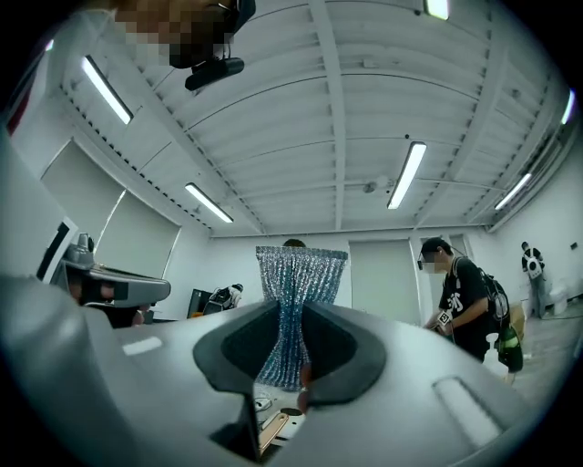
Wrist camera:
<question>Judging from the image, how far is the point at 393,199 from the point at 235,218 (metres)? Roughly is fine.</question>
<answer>They're about 3.25 m apart.</answer>
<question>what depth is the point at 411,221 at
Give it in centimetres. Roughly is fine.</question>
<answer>It's about 251 cm away.</answer>
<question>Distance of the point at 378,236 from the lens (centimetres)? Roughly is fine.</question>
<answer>I'd say 280 cm.</answer>
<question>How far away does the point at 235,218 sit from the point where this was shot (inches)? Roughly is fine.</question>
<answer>Around 127 in.</answer>
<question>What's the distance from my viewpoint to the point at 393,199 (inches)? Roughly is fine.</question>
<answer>I'd say 67 in.</answer>
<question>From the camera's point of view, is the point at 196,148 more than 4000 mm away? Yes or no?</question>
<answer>No</answer>
